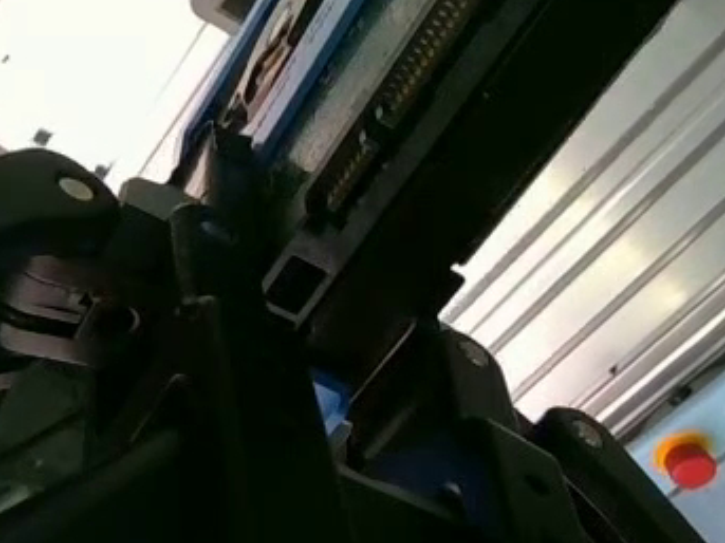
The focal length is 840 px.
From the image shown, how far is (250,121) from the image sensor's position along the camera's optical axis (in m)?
0.171

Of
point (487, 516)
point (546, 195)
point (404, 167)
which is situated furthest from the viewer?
point (546, 195)

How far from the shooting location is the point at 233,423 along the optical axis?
80 millimetres

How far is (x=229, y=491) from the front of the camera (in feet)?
0.239

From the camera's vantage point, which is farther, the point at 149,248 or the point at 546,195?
the point at 546,195

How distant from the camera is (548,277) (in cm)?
55.6

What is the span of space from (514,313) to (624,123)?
0.139m

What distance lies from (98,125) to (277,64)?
1.100 feet

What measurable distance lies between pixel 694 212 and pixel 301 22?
42.4 cm

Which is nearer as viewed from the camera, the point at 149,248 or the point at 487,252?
the point at 149,248

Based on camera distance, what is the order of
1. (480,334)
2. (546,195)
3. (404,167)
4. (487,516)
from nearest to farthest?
(487,516), (404,167), (546,195), (480,334)

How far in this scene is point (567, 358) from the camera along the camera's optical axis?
591 millimetres

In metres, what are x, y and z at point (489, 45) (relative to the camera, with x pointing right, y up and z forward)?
(0.016, 0.029, 0.109)

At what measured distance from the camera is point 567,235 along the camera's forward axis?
54.1cm

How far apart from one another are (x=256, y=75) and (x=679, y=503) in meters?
0.531

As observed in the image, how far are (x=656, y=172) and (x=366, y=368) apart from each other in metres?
0.436

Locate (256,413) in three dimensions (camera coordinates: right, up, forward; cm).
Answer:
(-1.1, -1.4, 8.3)

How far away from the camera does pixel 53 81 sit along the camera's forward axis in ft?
1.512

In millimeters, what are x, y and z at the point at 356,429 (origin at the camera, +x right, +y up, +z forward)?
(-1, -24, 129)

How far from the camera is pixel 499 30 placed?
10.9 cm

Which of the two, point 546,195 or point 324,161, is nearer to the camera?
point 324,161

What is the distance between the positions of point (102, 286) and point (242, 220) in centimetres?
2.9

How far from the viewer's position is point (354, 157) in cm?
12.0
